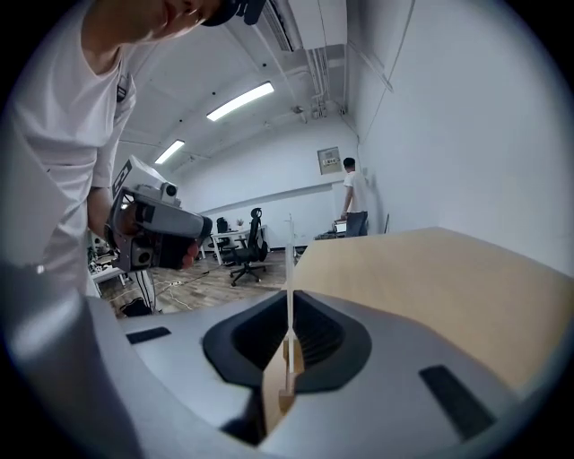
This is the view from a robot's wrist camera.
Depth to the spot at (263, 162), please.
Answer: 10 ft
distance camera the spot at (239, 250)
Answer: 7 ft
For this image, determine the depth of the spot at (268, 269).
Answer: 8 ft
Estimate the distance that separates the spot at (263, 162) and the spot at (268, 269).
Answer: 8 ft
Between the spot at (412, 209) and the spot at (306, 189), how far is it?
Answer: 7 ft
